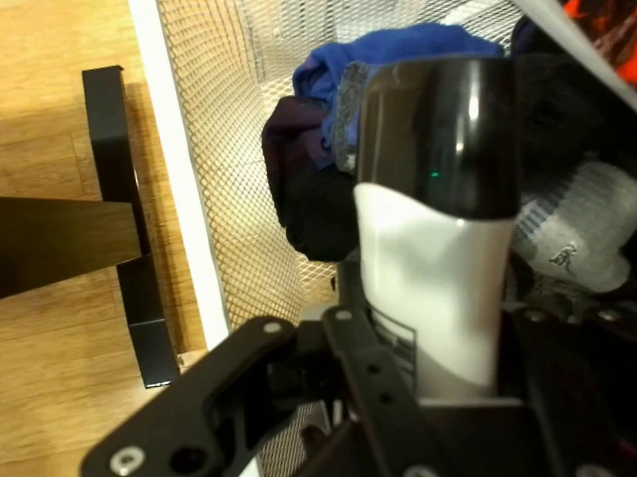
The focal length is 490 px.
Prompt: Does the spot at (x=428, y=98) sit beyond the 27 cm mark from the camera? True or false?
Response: false

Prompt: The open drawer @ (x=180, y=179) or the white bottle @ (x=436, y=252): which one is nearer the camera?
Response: The white bottle is closest.

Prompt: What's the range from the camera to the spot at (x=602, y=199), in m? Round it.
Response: 0.29 m.

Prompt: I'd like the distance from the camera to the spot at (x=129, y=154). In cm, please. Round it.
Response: I'd say 97 cm.

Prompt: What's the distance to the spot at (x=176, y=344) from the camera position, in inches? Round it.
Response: Roughly 44 in.

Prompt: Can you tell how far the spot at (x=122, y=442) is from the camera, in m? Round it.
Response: Looks like 0.08 m.

